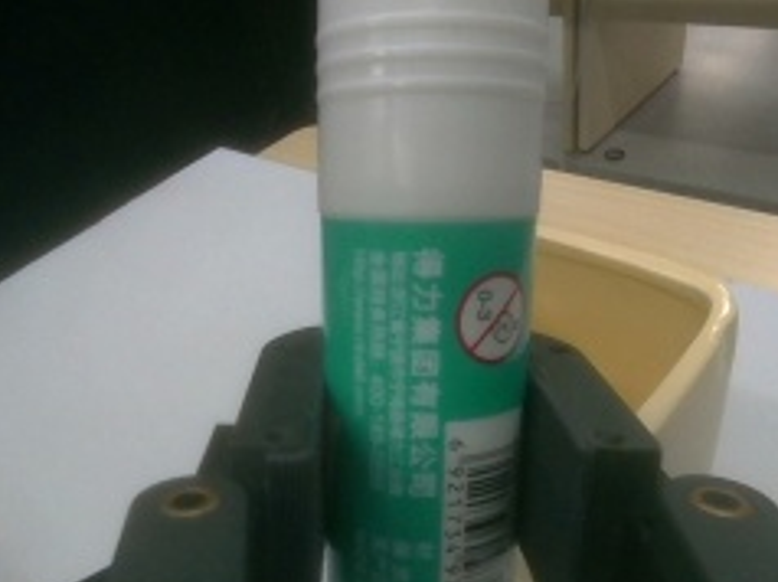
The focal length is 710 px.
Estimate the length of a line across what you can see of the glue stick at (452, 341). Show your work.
Real size ≈ 2.3 cm
Endpoints: (328, 341), (527, 341)
Size in the image = 527 - 328 = 199 px
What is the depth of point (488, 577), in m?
0.086
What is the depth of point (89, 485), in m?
0.323
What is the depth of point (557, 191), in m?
0.478
